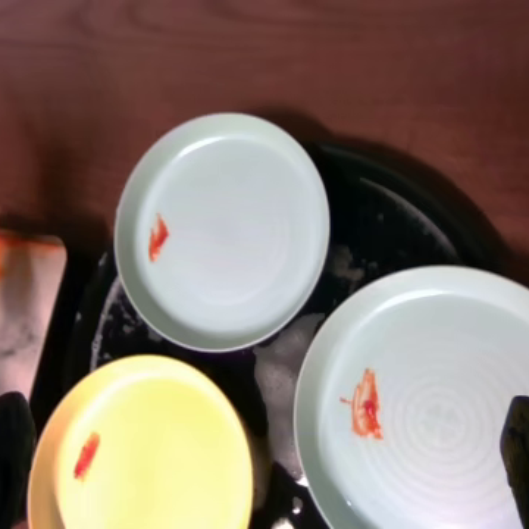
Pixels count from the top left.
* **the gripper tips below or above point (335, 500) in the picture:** above
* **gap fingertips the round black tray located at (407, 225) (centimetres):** 27.1
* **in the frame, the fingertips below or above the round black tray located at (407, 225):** below
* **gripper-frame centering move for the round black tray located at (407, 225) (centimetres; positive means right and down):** 10.2, 4.5
